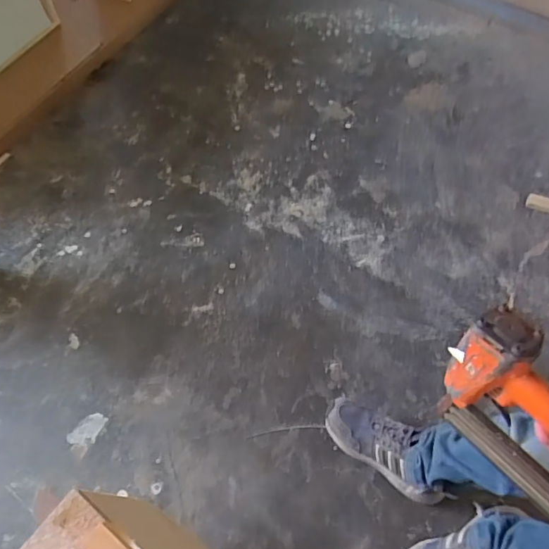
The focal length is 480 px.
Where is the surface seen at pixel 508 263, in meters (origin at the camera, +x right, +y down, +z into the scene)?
(0.570, -0.021, 1.272)

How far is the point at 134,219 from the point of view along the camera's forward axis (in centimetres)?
130.4

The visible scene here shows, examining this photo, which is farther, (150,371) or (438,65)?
(438,65)

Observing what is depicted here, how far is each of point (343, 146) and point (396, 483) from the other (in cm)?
89.5

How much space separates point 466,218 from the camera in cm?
132.8

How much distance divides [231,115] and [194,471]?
103.1 cm

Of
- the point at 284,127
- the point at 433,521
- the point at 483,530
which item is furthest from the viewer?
the point at 284,127

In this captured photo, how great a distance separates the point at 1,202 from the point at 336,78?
1.062m

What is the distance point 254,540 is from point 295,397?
1.019 ft

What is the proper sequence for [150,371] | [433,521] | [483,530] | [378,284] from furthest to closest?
[378,284], [150,371], [433,521], [483,530]

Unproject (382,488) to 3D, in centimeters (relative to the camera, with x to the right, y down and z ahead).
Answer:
(22.2, 45.2, 101.8)

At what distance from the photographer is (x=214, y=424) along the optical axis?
1.052m

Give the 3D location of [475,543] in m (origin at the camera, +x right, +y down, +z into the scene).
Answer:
(0.360, 0.490, 0.892)

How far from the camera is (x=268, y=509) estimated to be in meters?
0.983

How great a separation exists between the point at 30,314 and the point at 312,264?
72.8 cm

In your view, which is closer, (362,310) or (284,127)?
(362,310)

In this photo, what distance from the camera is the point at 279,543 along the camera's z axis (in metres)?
0.957

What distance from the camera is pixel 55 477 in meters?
0.986

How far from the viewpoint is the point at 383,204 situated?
1341mm

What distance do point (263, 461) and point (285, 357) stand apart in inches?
9.62

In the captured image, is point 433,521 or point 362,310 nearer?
point 433,521

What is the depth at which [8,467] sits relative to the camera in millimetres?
984

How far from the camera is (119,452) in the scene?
1014 millimetres
